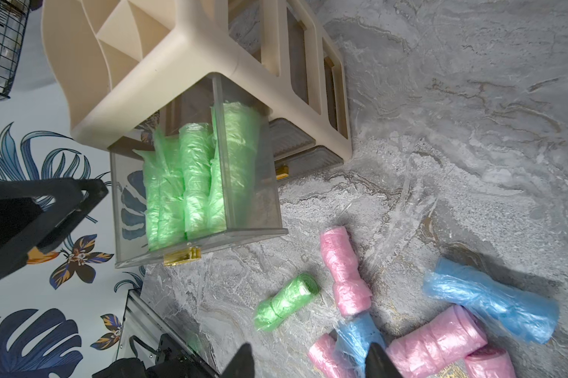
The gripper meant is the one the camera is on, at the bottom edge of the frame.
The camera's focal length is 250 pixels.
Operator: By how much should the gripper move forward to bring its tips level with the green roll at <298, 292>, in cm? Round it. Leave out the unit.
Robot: 20
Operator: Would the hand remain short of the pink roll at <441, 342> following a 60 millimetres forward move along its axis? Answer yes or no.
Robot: yes
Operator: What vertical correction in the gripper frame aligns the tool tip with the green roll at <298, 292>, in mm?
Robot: 154 down
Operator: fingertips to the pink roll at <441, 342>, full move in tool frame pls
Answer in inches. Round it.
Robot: 5 to the right / 5 down / 4 forward
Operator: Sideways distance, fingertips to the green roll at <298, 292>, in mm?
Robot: 20 to the left
